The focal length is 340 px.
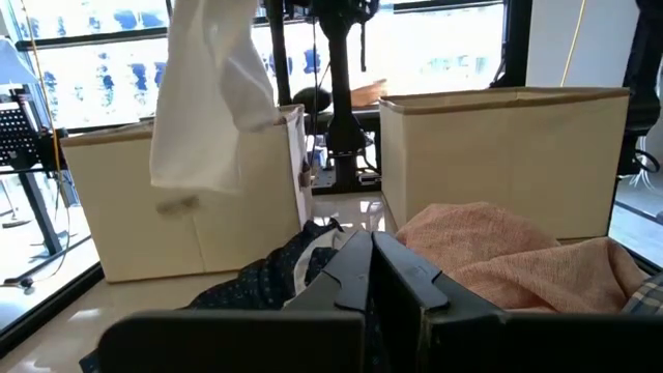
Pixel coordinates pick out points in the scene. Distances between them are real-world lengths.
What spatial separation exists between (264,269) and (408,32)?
2.94 m

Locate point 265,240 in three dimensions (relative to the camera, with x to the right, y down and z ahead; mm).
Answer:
(-97, 72, 473)

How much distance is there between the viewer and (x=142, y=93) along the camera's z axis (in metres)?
3.08

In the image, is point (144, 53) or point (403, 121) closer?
point (403, 121)

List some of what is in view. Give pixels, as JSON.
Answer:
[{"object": "dangling cloth", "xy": [212, 93]}]

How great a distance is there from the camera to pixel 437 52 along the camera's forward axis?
2.92 metres

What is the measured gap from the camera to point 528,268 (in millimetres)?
253

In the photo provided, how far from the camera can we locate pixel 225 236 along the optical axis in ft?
1.54

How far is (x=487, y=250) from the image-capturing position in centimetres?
28.4

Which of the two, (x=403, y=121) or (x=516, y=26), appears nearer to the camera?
(x=403, y=121)

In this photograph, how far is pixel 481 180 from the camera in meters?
0.44

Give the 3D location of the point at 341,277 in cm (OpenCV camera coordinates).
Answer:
(0.1, 1.9, 7.1)

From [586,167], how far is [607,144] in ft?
0.12

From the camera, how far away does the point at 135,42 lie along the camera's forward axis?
2953mm

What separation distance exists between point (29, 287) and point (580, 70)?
14.217 feet

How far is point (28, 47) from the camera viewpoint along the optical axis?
2864mm

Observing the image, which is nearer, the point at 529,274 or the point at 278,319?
the point at 278,319

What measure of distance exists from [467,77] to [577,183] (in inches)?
113.14
